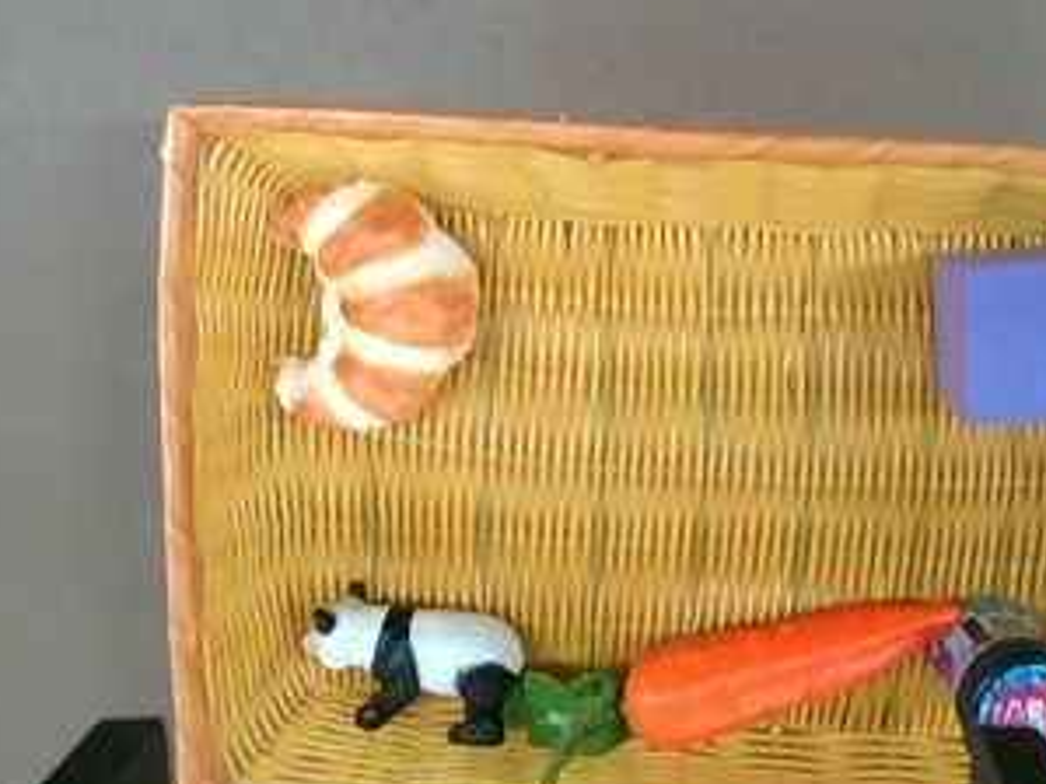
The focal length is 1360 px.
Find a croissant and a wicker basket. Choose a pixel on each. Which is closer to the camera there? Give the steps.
Croissant: pixel (400, 313), depth ≈ 51.7 cm
Wicker basket: pixel (694, 432), depth ≈ 57.1 cm
Compare the depths: 51.7 < 57.1
Closer to the camera: croissant
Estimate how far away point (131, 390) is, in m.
0.58
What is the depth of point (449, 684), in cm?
54.9
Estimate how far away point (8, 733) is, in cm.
59.4
